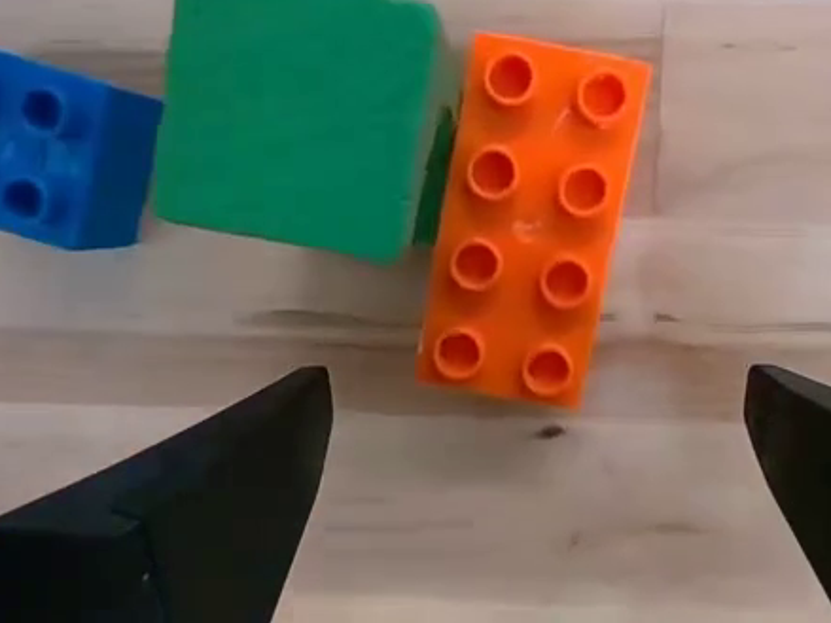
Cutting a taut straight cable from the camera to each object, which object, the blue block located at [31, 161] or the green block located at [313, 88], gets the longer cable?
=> the blue block
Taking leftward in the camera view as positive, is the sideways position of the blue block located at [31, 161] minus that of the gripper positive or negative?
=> positive
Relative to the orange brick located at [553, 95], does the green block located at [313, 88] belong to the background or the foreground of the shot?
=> the foreground
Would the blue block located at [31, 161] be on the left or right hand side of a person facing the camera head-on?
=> right
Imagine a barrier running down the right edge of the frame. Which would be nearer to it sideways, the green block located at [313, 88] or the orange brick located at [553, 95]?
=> the orange brick
